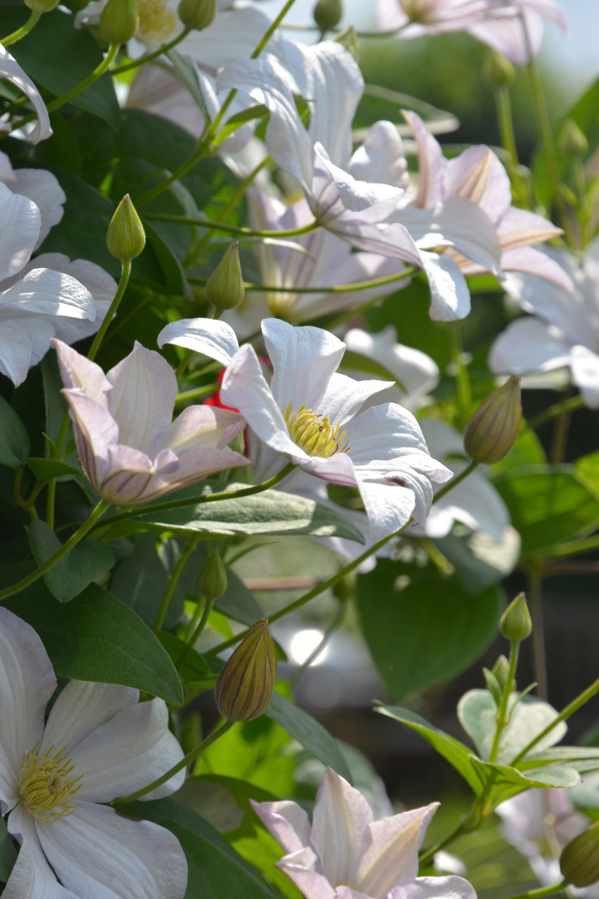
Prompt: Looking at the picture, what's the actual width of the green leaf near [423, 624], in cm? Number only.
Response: 3.5

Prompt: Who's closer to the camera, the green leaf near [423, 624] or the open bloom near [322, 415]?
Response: open bloom

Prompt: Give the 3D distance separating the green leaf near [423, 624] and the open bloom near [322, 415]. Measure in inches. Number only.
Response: 5.5

